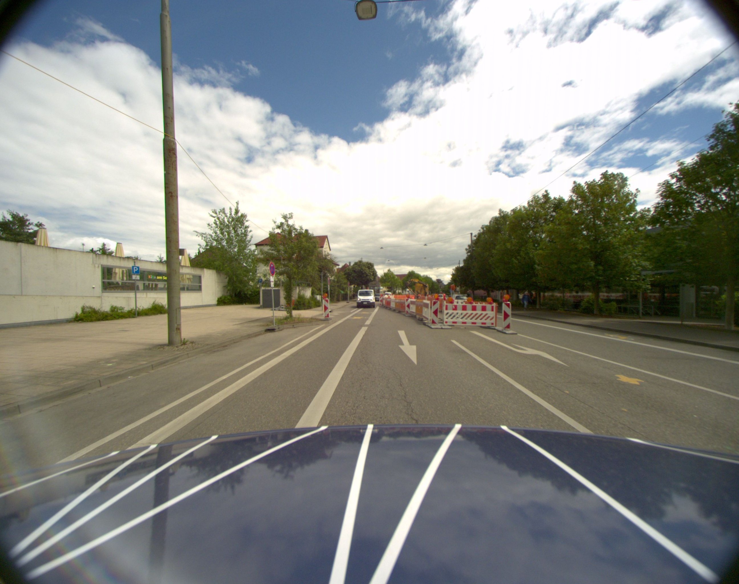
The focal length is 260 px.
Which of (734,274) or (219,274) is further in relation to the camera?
(219,274)

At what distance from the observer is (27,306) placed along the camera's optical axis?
32.3ft

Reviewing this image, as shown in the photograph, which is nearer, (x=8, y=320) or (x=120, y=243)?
(x=8, y=320)

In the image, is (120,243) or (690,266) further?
(120,243)

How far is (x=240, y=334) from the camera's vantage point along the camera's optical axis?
397 inches

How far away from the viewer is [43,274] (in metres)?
11.6

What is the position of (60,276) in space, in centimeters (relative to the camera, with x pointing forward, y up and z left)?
(1223, 87, 1463)

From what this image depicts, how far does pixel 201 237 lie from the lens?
24739 millimetres

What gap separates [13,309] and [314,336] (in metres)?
10.9

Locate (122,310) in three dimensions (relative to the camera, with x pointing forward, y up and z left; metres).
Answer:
(13.13, -0.80, 12.57)

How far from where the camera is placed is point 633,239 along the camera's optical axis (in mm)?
13926

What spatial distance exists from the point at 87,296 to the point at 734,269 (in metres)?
28.7

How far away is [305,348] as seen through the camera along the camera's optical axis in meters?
7.97

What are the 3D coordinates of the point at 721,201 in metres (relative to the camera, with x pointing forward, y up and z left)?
(10.02, 3.60, -13.51)

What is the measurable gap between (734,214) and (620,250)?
15.7ft

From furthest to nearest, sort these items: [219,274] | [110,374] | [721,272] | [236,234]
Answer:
[236,234]
[219,274]
[721,272]
[110,374]

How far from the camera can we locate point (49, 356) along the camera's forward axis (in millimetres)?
6264

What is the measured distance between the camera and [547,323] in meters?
15.0

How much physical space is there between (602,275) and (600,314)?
3036 mm

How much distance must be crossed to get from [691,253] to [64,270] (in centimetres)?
2767

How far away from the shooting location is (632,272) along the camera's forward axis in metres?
14.2

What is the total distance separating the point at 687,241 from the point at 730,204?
1586mm

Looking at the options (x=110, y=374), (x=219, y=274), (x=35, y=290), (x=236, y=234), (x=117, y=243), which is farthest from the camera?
(x=236, y=234)
